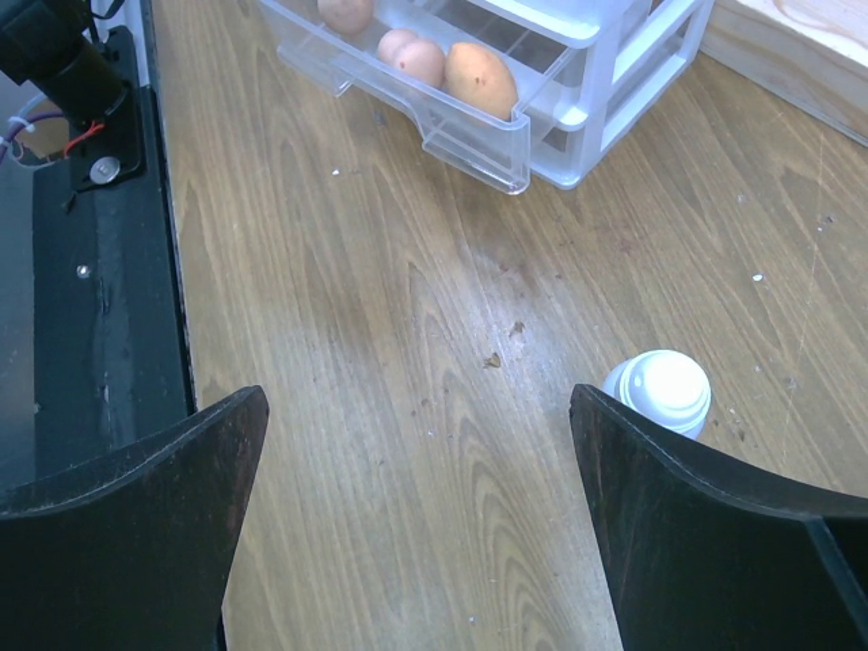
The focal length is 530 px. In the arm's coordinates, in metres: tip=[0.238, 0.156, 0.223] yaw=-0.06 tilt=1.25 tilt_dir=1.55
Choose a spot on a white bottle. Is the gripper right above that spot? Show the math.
White bottle: pixel (661, 385)
Spot straight below the gripper: (476, 478)
Error right in the image: about 0.081 m
Error up in the image: about 0.015 m
Image right, in the arm's axes = (cos(yaw), sin(yaw)) = (cos(-0.06), sin(-0.06)) = (0.998, -0.060)
Image up, in the arm's axes = (-sin(yaw), cos(yaw)) = (0.060, 0.998)
Move = error right * image right + error up * image up = 0.081 * (0.998, -0.060) + 0.015 * (0.060, 0.998) = (0.082, 0.010) m
Goal = tip + move = (0.238, 0.156) + (0.082, 0.010) = (0.320, 0.166) m
Length of the move = sqrt(0.082^2 + 0.010^2) = 0.083 m
Lined up (within 0.02 m)? 0.083 >= 0.02, so no
